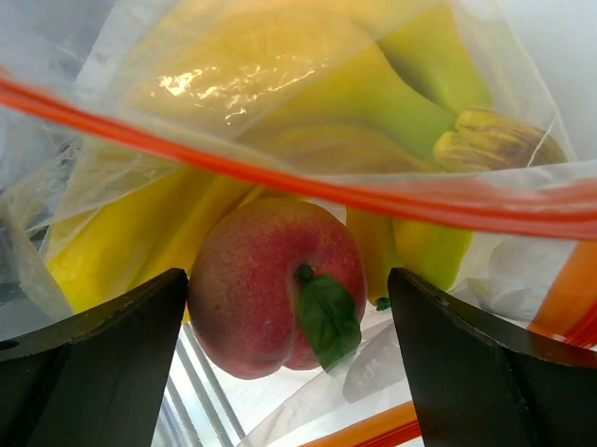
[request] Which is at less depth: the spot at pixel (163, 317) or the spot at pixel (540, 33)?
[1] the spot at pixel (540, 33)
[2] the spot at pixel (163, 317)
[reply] 2
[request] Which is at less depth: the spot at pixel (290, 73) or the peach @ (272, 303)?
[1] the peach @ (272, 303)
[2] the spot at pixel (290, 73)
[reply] 1
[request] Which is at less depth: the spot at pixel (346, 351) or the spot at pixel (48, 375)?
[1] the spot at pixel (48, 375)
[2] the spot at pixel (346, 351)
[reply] 1
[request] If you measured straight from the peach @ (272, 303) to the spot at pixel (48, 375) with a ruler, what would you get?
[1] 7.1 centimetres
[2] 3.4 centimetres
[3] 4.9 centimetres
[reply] 1
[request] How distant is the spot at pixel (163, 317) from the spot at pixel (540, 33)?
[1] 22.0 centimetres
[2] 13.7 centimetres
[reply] 1
